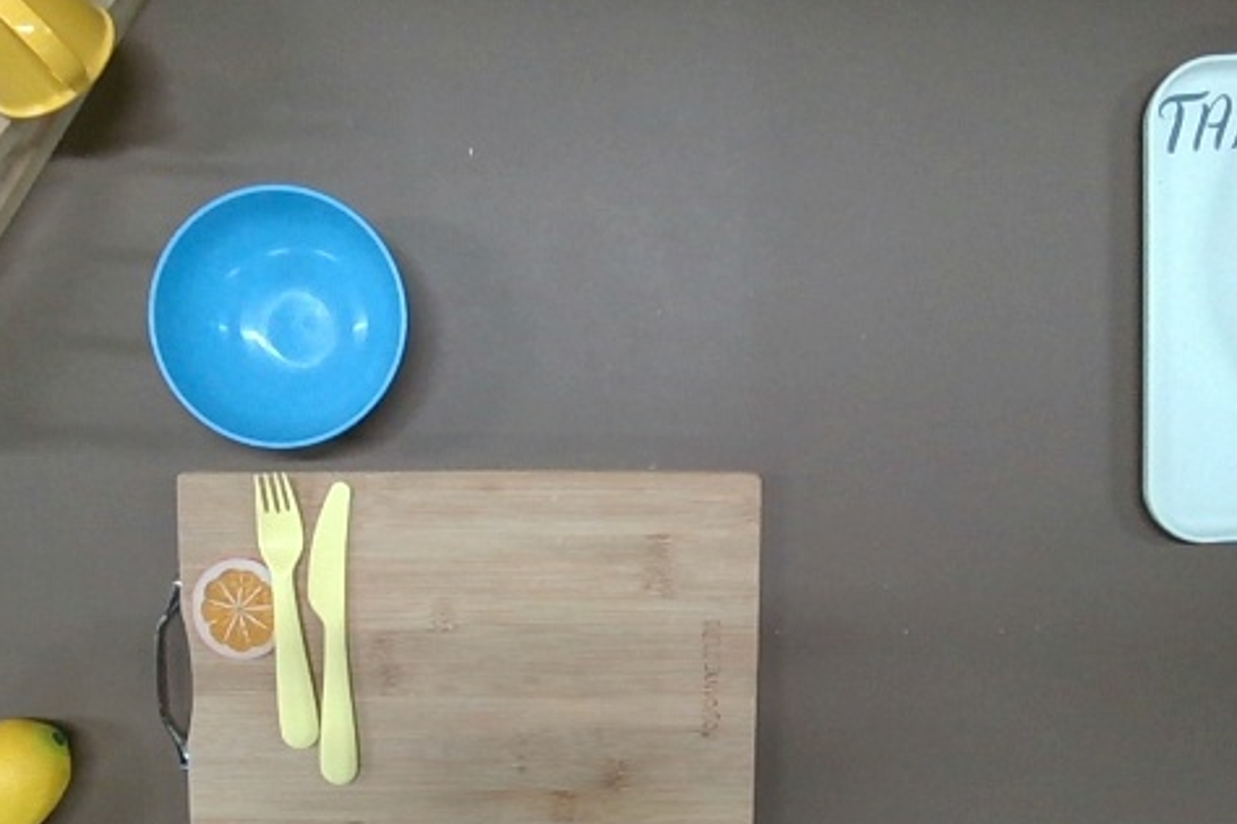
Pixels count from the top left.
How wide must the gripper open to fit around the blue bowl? 5.3 inches.
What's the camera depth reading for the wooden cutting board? 22.7 inches.
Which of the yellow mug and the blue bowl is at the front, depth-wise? The yellow mug.
